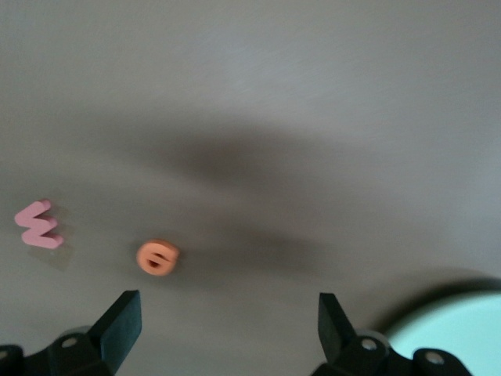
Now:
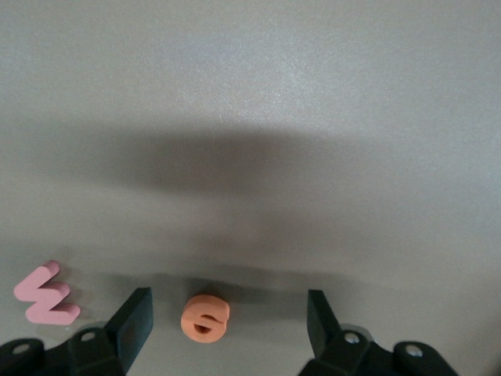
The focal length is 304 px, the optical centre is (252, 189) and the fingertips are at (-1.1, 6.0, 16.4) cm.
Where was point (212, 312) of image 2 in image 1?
[163, 252]
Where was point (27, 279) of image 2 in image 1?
[25, 209]
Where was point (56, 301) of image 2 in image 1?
[46, 229]
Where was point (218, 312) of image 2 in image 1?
[168, 253]
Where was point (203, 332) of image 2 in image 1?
[154, 266]
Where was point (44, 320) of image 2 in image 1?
[35, 243]
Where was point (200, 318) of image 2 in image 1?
[152, 255]
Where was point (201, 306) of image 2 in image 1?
[154, 246]
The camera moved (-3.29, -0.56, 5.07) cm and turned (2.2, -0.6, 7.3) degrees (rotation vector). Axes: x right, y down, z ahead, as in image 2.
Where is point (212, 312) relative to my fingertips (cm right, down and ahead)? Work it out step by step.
Match in image 1: (163, 252)
Lens distortion: small
Without the rotation = (163, 252) rotated by (-2.2, 0.6, -7.3) degrees = (175, 275)
Parallax in x = 175 - 212 = -37 px
Pixels from centre = 175 - 252 = -77 px
Depth = (focal length * move right - pixels from centre * move ahead) / parallax = (304 * (-3.29) - (-77) * 5.07) / (-37) = (-1000.16 - (-390.39)) / (-37) = -609.77 / (-37) = 16.5 cm
Right of the camera = (x - centre x) * depth / focal length = (212 - 252) * 16.5 / 304 = -2.2 cm
Down from the camera = (y - centre y) * depth / focal length = (312 - 189) * 16.5 / 304 = 6.7 cm
Offset = (right, down, depth) - fingertips = (-2.2, 6.7, 16.5) - (-1.1, 6.0, 16.4) = (-1.1, 0.7, 0.1) cm
Between the fingers? yes
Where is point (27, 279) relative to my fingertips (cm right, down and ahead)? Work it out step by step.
Match in image 1: (25, 209)
Lens distortion: small
Without the rotation = (25, 209) rotated by (-2.2, 0.6, -7.3) degrees = (34, 249)
Parallax in y = 249 - 279 = -30 px
Pixels from centre = 249 - 189 = 60 px
Depth = (focal length * move down - pixels from centre * move ahead) / parallax = (304 * (-0.56) - 60 * 5.07) / (-30) = (-170.24 - 304.2) / (-30) = -474.44 / (-30) = 15.8 cm
Right of the camera = (x - centre x) * depth / focal length = (27 - 252) * 15.8 / 304 = -11.7 cm
Down from the camera = (y - centre y) * depth / focal length = (279 - 189) * 15.8 / 304 = 4.7 cm
Offset = (right, down, depth) - fingertips = (-11.7, 4.7, 15.8) - (-1.1, 6.0, 16.4) = (-10.6, -1.3, -0.6) cm
Between the fingers? no
